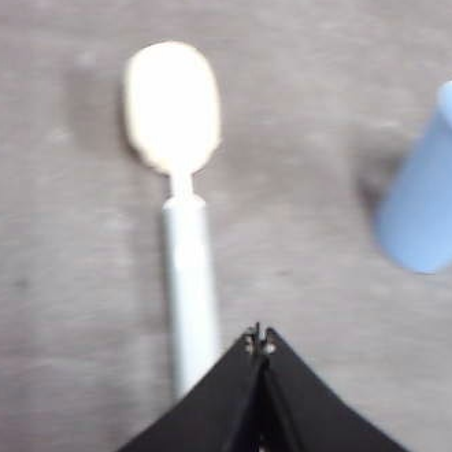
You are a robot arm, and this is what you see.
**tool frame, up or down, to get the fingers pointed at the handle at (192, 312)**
Down.

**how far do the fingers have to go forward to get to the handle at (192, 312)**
Around 16.9 cm.

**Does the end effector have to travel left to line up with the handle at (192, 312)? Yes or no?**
Yes.

